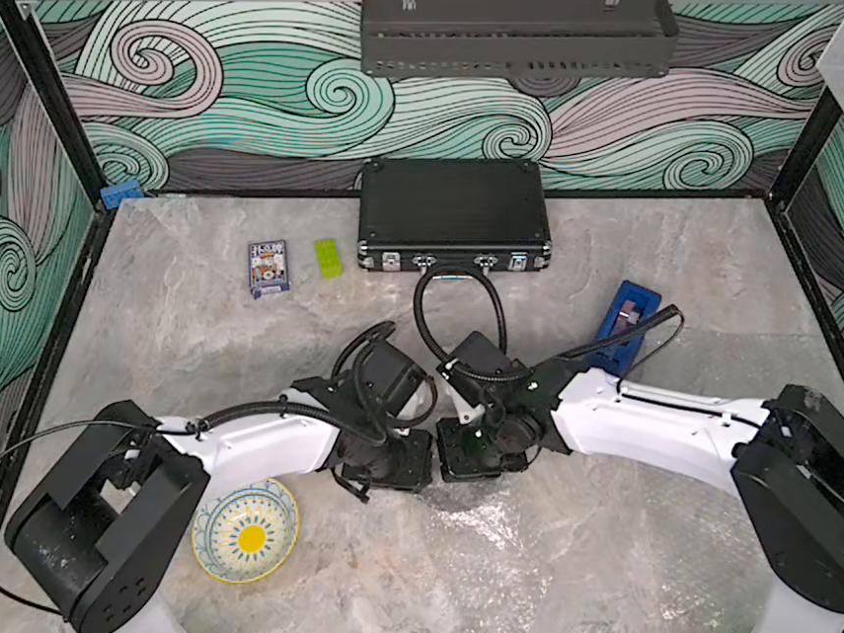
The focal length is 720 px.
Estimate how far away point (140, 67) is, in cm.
109.9
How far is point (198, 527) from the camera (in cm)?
82.4
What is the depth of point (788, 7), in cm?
101.7
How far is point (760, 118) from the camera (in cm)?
117.7
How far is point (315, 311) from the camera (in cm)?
108.6
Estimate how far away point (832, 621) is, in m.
0.528
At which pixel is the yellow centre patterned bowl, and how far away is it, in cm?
(248, 540), 85.5 cm
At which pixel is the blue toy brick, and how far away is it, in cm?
(114, 197), 124.6 cm
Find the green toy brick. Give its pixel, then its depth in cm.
(327, 252), 114.0 cm
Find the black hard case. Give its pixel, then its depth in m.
(429, 215), 1.146 m
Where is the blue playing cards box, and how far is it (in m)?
(265, 260), 1.125 m
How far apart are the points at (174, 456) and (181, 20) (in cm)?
74.0
